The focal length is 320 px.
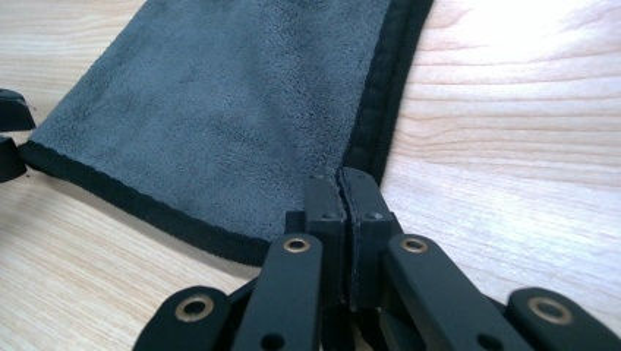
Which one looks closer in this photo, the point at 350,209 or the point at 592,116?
the point at 350,209

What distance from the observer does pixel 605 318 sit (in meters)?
0.09

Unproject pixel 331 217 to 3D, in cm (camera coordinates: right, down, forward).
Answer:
(0.5, 1.0, 7.9)

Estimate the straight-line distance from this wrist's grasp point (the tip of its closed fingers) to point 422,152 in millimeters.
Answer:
40

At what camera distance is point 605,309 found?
8.8 cm

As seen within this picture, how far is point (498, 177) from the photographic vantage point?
0.11m

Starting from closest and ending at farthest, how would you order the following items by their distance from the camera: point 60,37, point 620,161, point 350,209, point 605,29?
point 350,209 → point 620,161 → point 605,29 → point 60,37

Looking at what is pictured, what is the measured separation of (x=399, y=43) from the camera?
0.14 meters

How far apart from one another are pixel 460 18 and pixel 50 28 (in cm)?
32.4

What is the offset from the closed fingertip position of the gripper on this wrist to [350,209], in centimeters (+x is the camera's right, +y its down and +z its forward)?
(0.2, 0.2, -3.0)

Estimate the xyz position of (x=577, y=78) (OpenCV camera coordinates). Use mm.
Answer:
(102, -37, 120)

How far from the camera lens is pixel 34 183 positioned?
0.18 m

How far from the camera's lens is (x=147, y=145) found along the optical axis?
15.9 cm

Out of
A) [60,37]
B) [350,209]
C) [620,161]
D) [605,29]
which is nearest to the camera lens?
[350,209]

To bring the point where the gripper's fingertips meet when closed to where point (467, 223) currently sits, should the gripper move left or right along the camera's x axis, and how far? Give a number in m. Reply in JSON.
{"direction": "right", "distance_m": 0.045}

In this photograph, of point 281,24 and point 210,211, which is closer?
point 210,211

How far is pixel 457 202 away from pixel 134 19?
23.8cm

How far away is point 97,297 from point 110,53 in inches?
6.09

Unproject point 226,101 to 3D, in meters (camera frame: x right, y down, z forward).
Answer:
(-0.041, -0.036, 0.157)

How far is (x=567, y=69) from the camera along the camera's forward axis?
123 millimetres

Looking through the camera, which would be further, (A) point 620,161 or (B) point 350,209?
(A) point 620,161

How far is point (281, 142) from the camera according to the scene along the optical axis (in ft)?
0.41

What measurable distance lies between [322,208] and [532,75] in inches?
4.23

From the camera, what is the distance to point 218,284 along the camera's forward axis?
0.11m

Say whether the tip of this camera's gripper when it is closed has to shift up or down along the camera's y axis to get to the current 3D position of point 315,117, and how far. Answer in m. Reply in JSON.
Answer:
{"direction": "up", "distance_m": 0.029}

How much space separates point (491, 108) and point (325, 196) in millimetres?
83

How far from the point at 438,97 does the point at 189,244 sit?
0.12 m
